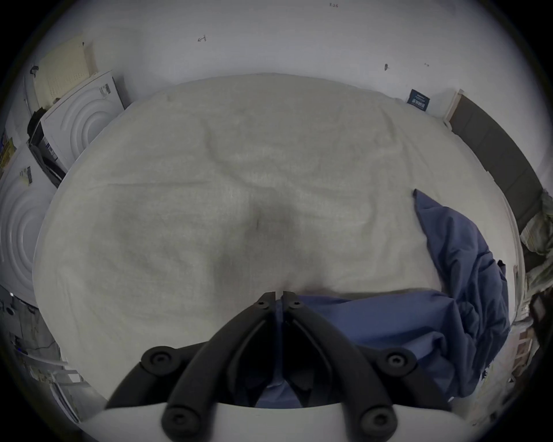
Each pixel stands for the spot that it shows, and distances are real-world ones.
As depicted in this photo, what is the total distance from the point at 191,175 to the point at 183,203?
1.79 inches

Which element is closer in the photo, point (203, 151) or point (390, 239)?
point (390, 239)

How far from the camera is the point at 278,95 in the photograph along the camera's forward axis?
0.360 metres

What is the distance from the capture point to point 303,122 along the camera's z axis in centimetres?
27.3

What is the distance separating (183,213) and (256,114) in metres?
0.245

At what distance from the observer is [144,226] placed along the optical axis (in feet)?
0.524

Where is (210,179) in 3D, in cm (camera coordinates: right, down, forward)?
(-8.5, -5.4, 19.4)

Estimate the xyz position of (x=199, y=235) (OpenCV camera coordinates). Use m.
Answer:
(-0.081, 0.015, 0.158)

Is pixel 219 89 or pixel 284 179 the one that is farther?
pixel 219 89

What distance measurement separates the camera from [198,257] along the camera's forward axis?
148mm

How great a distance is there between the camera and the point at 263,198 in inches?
7.18

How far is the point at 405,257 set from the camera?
0.503 feet

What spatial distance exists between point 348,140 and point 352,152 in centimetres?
3.5

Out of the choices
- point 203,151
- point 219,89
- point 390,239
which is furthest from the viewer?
point 219,89

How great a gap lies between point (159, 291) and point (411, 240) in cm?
29.6

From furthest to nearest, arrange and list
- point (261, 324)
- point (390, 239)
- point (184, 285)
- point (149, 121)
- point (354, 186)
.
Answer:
point (149, 121), point (354, 186), point (390, 239), point (184, 285), point (261, 324)

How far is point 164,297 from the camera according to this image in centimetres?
12.5

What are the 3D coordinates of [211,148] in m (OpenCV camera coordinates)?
(-0.100, -0.114, 0.225)

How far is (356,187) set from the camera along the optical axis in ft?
0.648

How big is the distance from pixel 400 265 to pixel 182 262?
23.6cm

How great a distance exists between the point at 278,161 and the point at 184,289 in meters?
0.190

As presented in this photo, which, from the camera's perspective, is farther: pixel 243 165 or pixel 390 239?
pixel 243 165

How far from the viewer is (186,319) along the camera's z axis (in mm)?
119
